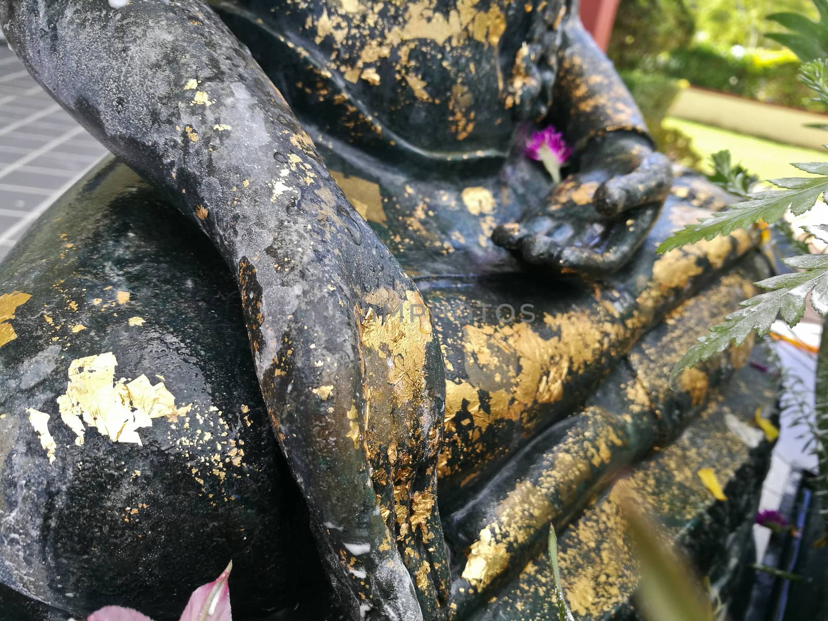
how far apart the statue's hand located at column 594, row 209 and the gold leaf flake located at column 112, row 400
25.7 cm
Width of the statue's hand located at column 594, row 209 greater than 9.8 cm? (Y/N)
N
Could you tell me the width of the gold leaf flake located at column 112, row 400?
2.9 cm
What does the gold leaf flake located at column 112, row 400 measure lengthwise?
4.5 cm
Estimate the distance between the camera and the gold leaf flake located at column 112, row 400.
36.1 cm
